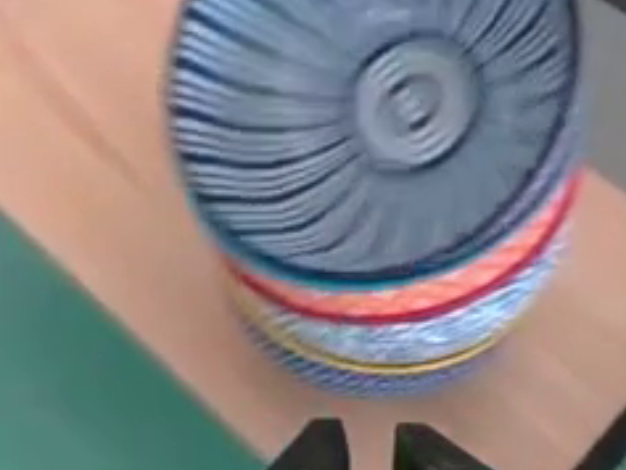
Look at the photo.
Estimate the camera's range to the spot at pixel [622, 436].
28.4 cm

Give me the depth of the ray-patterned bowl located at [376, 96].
28.2 cm

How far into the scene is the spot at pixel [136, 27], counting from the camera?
44.4 cm

